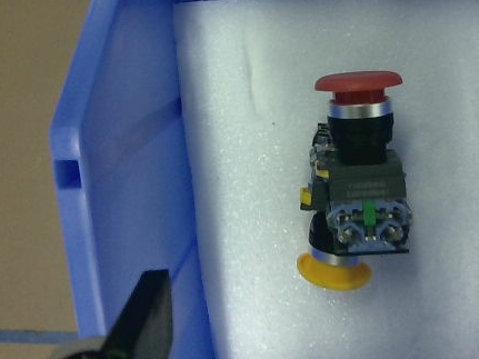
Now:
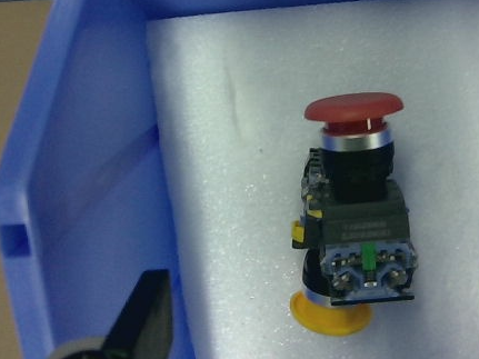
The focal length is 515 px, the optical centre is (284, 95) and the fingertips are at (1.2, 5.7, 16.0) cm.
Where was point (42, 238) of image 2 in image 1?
[90, 174]
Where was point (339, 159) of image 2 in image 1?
[344, 126]
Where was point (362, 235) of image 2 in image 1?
[364, 193]
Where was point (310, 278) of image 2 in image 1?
[316, 238]
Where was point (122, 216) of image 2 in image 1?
[150, 174]
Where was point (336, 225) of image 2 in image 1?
[341, 183]
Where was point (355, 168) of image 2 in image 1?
[358, 133]
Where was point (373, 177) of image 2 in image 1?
[375, 142]
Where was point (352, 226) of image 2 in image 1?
[355, 185]
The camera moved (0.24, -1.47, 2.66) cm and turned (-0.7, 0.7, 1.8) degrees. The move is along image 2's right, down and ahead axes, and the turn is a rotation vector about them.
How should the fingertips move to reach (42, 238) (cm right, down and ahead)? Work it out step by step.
In image 1: (90, 174)
Lens distortion: small
With the camera's turn undone = (90, 174) rotated by (0.7, -0.7, -1.8) degrees = (86, 174)
Shift in y = 174 − 238 = -64 px
Pixels from centre = 174 − 95 = 79 px
Depth = (focal length × move down − pixels from centre × move ahead) ÷ shift = (515 × (-1.47) − 79 × 2.66) ÷ (-64) = (-757.05 − 210.14) ÷ (-64) = -967.19 ÷ (-64) = 15.1 cm
Right of the camera = (x − centre x) × depth ÷ focal length = (42 − 284) × 15.1 ÷ 515 = -7.1 cm
Down from the camera = (y − centre y) × depth ÷ focal length = (238 − 95) × 15.1 ÷ 515 = 4.2 cm
Offset = (right, down, depth) − fingertips = (-7.1, 4.2, 15.1) − (1.2, 5.7, 16.0) = (-8.3, -1.5, -0.9) cm
Between the fingers? no
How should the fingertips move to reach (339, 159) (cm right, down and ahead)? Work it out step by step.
In image 1: (344, 126)
Lens distortion: small
With the camera's turn undone = (344, 126) rotated by (0.7, -0.7, -1.8) degrees = (338, 118)
Shift in y = 118 − 159 = -41 px
Pixels from centre = 118 − 95 = 23 px
Depth = (focal length × move down − pixels from centre × move ahead) ÷ shift = (515 × (-1.47) − 23 × 2.66) ÷ (-41) = (-757.05 − 61.18) ÷ (-41) = -818.23 ÷ (-41) = 20.0 cm
Right of the camera = (x − centre x) × depth ÷ focal length = (339 − 284) × 20.0 ÷ 515 = 2.1 cm
Down from the camera = (y − centre y) × depth ÷ focal length = (159 − 95) × 20.0 ÷ 515 = 2.5 cm
Offset = (right, down, depth) − fingertips = (2.1, 2.5, 20.0) − (1.2, 5.7, 16.0) = (0.9, -3.2, 4.0) cm
Between the fingers? no
